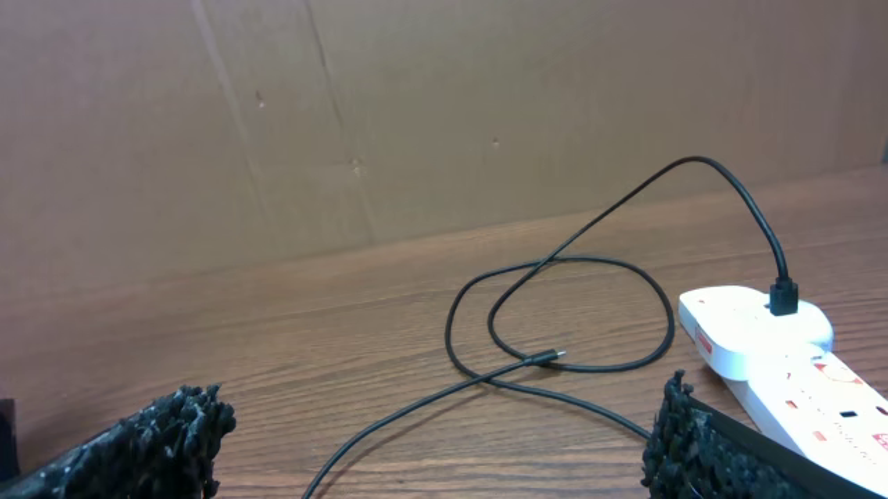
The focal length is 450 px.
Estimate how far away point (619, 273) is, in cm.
46.0
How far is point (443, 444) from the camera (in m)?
0.314
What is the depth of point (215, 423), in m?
0.093
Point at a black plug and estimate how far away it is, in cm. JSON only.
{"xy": [784, 289], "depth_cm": 27.2}
